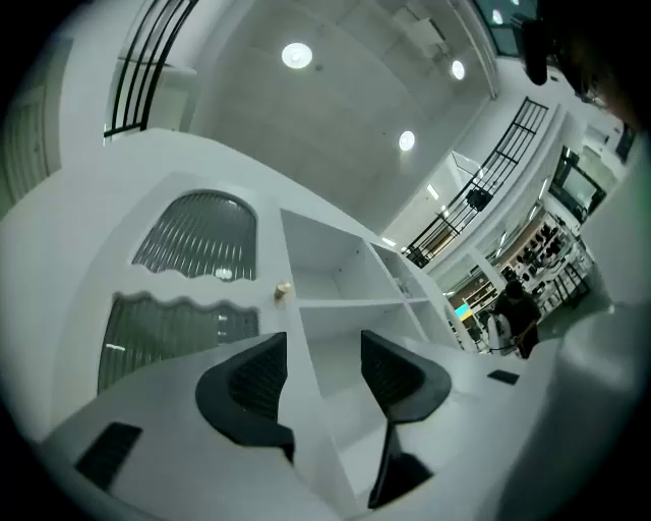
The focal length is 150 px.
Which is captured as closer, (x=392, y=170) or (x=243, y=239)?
(x=243, y=239)

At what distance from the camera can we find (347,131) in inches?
135.92

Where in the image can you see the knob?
(285, 291)

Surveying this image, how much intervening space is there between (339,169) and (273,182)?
3678 millimetres

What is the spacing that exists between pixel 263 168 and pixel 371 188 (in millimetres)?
4266

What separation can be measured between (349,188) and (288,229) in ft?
15.897

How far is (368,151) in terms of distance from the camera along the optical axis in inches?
152.43

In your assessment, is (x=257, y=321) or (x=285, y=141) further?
(x=285, y=141)

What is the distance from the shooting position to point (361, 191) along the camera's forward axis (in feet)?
15.934

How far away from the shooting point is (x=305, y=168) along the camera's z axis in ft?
13.459

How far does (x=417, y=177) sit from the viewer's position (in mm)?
4498

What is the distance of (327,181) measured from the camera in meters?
4.482

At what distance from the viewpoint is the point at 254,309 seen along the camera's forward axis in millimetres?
215

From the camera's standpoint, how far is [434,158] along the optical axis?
3.937 m

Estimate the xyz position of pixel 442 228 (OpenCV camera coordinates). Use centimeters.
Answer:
(348.6, -90.1, 387.0)

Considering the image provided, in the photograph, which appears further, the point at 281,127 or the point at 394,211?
the point at 394,211

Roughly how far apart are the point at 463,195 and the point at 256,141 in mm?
6143

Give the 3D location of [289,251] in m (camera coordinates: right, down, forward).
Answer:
(-0.144, -0.028, 0.603)
